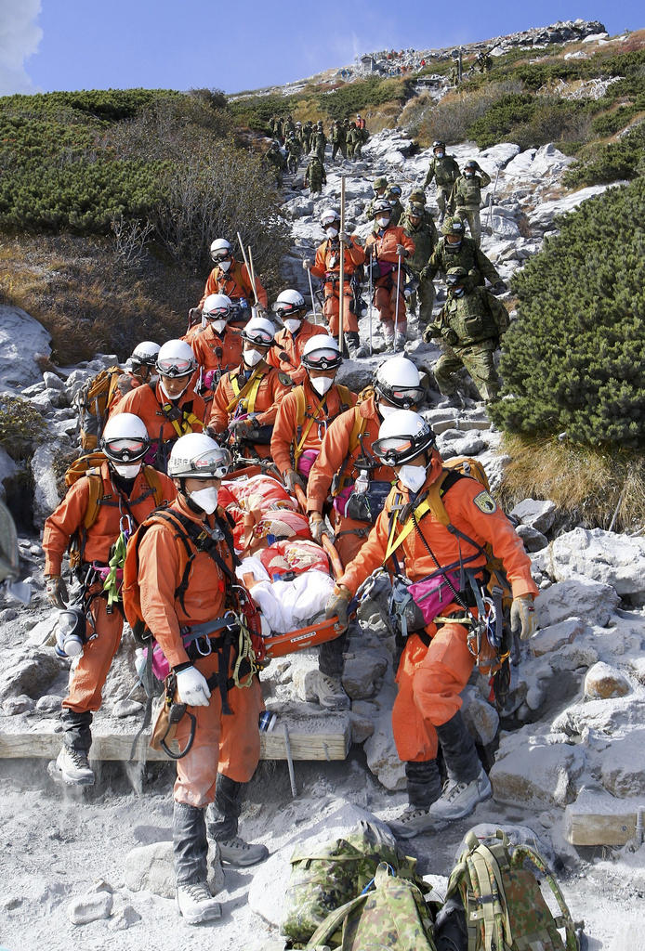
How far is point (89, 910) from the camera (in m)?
3.504
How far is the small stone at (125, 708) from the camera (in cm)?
485.2
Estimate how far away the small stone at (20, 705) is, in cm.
493.8
